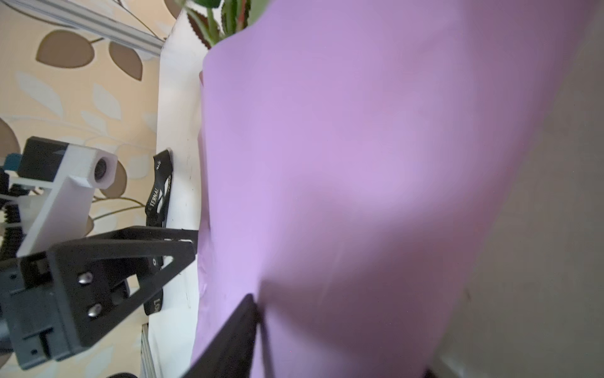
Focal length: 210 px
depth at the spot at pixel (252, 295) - 8.8 centimeters
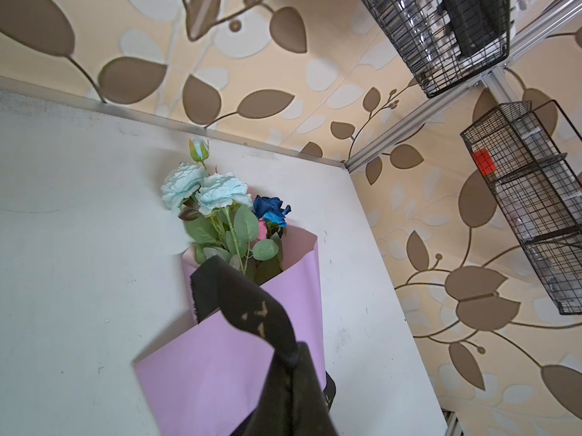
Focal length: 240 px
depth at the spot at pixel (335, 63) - 45.3 centimeters
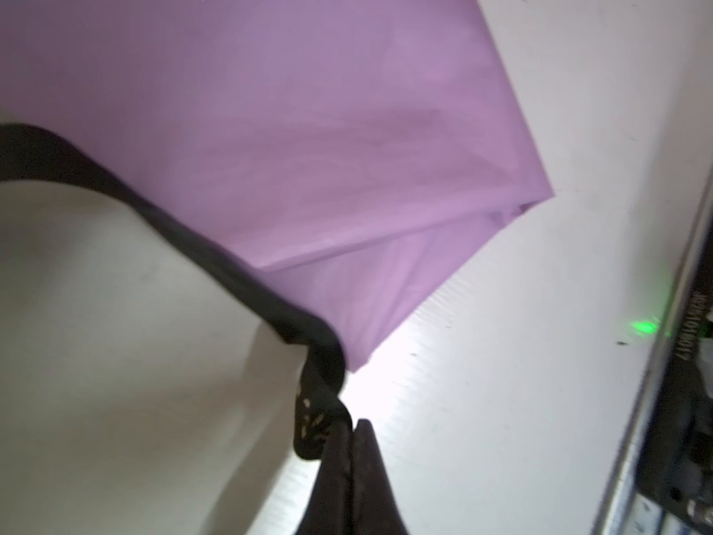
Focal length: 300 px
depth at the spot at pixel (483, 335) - 14.3 centimeters
